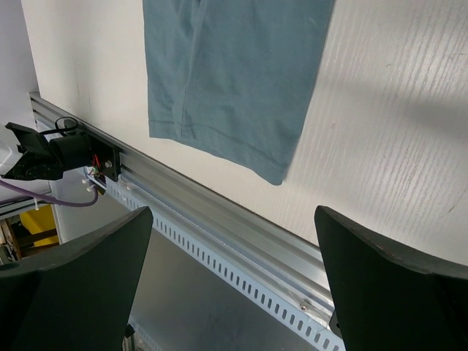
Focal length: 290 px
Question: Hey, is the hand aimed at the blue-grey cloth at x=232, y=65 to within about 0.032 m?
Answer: yes

